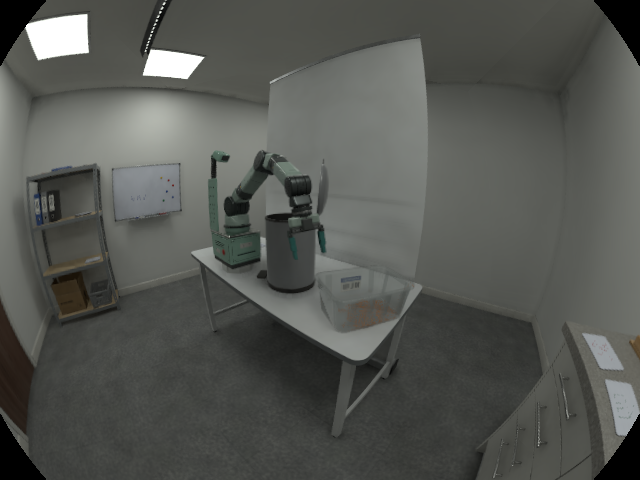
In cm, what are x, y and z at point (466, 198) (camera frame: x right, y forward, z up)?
(159.9, 199.6, 45.3)

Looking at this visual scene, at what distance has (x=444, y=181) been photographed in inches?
83.68

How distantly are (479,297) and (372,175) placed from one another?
2059 mm

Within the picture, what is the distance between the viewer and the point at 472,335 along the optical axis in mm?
1612

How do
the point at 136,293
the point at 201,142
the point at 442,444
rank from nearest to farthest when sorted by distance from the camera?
the point at 442,444, the point at 136,293, the point at 201,142

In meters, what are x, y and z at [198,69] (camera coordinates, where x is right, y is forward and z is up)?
(-1.328, 1.620, 1.863)

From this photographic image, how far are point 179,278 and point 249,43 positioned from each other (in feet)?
9.597

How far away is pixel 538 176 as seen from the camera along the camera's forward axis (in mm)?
1383

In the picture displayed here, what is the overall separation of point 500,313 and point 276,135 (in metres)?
3.019

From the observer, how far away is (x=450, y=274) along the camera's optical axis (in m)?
2.254

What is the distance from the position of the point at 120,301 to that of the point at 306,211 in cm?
275.9

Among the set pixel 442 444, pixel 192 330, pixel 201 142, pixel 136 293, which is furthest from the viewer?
pixel 201 142

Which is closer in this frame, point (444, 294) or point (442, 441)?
point (442, 441)

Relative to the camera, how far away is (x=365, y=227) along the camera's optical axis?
1294mm

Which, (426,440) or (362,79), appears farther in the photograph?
(362,79)

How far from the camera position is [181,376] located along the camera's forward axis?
1.128 m

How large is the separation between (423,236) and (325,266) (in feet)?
5.282

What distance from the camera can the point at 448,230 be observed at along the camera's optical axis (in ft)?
7.215

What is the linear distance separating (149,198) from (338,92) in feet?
7.941

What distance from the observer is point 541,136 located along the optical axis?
1.243m

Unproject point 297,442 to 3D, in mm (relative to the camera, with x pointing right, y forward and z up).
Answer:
(-120, 813, -1082)

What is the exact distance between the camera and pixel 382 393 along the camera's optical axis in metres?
1.154

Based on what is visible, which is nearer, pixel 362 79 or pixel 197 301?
pixel 362 79
